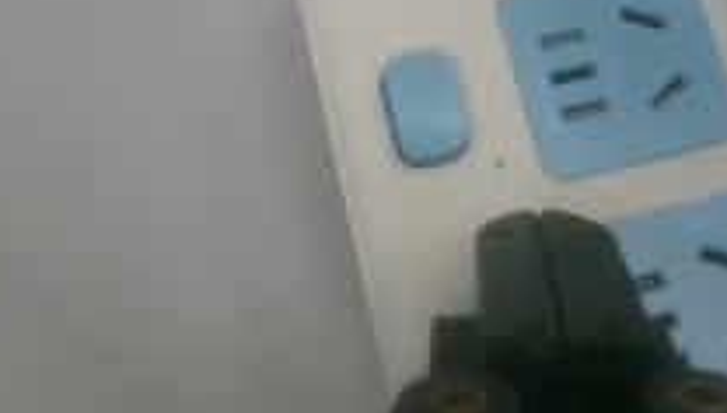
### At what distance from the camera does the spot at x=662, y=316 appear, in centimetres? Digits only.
10.9

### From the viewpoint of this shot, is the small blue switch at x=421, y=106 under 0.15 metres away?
Yes

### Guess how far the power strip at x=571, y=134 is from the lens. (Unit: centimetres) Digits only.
11.7

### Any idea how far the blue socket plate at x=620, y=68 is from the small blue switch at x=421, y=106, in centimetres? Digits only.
3.3

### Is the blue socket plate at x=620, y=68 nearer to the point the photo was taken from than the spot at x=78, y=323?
Yes

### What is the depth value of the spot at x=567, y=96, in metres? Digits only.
0.119

